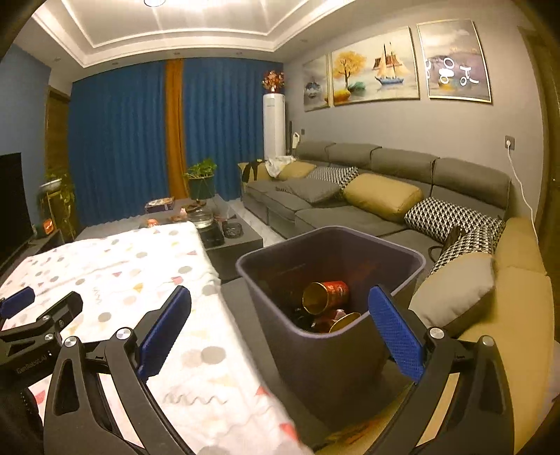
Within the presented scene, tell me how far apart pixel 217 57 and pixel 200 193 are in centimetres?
275.5

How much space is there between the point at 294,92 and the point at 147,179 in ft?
8.54

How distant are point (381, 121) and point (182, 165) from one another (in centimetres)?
268.5

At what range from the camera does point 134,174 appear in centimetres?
258.2

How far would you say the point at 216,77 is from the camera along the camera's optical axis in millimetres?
2629

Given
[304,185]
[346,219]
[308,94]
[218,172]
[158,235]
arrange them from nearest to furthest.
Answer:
[158,235]
[346,219]
[304,185]
[308,94]
[218,172]

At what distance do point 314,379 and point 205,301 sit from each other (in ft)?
0.66

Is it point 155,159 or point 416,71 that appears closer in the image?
point 416,71

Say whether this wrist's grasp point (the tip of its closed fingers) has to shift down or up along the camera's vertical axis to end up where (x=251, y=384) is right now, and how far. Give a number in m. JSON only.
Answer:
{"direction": "down", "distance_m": 0.130}

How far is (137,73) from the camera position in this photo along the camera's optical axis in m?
2.03

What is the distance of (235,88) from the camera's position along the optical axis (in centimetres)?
282.5

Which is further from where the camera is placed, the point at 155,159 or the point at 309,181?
the point at 155,159

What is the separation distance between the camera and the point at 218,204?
1.63 m

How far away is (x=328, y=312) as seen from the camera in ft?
1.30

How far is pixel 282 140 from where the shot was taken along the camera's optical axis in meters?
3.14

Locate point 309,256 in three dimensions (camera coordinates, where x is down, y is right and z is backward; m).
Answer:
(0.053, 0.059, -0.413)

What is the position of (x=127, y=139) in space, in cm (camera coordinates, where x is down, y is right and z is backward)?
(-130.0, -219.0, -236.2)

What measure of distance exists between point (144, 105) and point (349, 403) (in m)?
3.58

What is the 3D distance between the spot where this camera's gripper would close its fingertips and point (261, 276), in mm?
247

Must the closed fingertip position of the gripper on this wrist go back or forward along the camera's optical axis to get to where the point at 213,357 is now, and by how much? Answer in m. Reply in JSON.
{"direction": "forward", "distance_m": 0.088}

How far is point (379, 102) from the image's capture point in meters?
1.67

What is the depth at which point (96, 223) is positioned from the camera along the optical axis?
2.47 meters

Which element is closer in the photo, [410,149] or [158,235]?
[158,235]

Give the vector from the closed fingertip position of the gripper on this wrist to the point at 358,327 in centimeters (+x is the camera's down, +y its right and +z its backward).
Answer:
(5.8, 7.5, -5.3)

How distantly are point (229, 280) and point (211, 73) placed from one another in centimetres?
313.1

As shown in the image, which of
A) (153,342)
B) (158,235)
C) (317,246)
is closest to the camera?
(153,342)

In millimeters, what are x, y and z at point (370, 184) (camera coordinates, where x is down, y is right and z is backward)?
(-344, 714, -1548)
